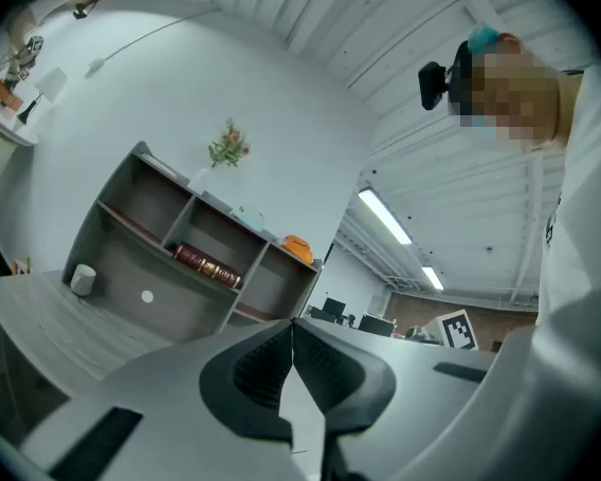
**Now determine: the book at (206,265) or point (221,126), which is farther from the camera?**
point (221,126)

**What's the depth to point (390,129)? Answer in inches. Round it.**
roughly 56 inches

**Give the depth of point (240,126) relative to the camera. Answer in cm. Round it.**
roughly 69 centimeters

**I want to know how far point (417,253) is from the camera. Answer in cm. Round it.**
roughly 307 centimeters

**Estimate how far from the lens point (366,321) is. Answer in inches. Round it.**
roughly 93 inches

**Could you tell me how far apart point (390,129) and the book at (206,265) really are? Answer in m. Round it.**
roughly 2.06 meters

